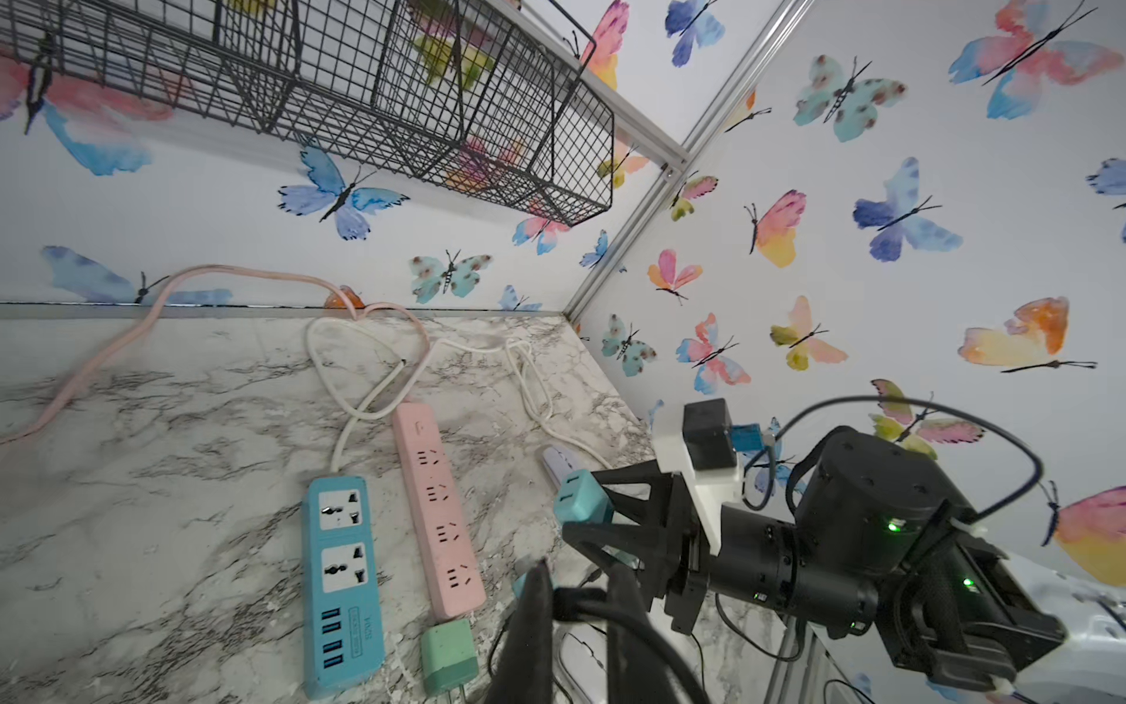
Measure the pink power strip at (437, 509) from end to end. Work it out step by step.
Actual span ≈ 22.7 cm
Opposite edges: (412, 403), (462, 614)
Apparent span = √((462 - 412)² + (614 - 403)²) = 217 px
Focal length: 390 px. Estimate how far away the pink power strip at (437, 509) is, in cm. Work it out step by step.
Depth = focal length × actual span / apparent span = 390 × 22.7 / 217 = 40.8 cm
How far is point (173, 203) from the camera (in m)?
0.375
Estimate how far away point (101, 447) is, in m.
0.319
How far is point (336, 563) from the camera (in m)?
0.336
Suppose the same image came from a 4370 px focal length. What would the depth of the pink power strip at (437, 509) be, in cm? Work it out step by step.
Depth = focal length × actual span / apparent span = 4370 × 22.7 / 217 = 457.1 cm
